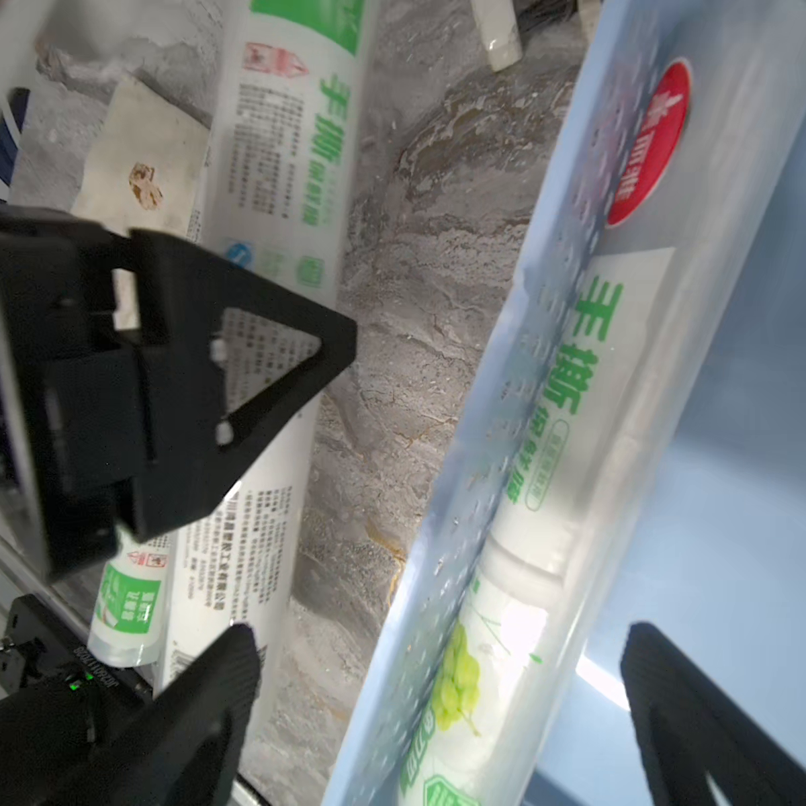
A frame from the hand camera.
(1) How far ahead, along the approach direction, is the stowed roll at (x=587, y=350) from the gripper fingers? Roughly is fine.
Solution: approx. 8 cm
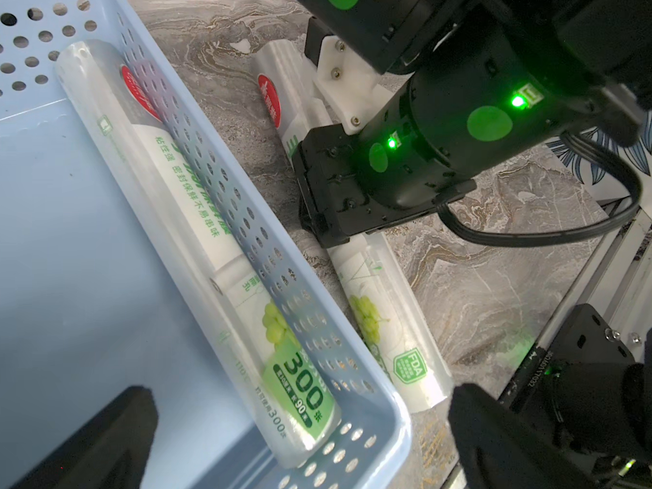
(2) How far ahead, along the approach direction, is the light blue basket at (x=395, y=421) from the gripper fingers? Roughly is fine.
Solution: approx. 5 cm
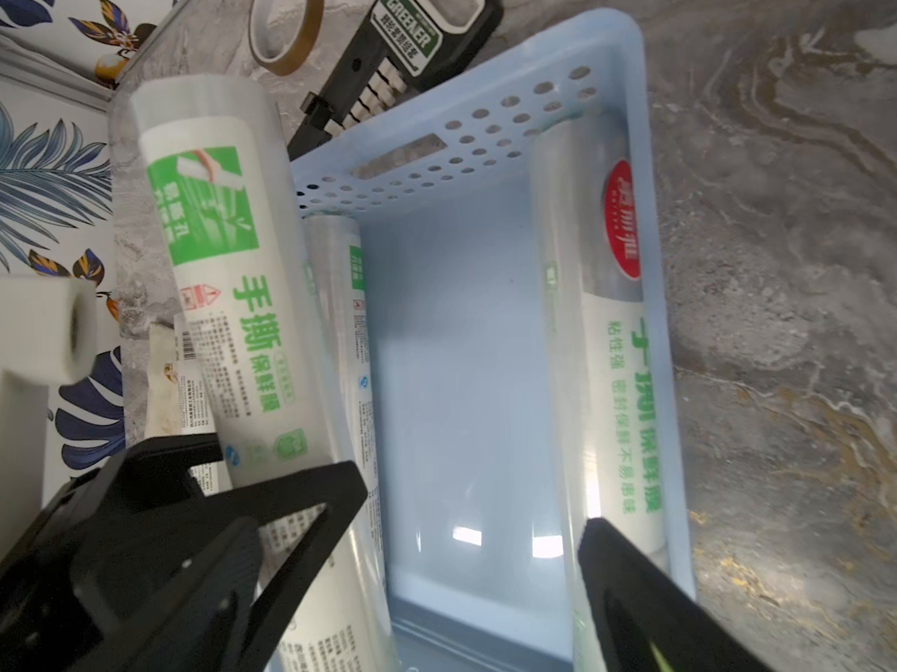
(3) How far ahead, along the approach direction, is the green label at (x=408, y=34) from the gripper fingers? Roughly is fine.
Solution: approx. 26 cm
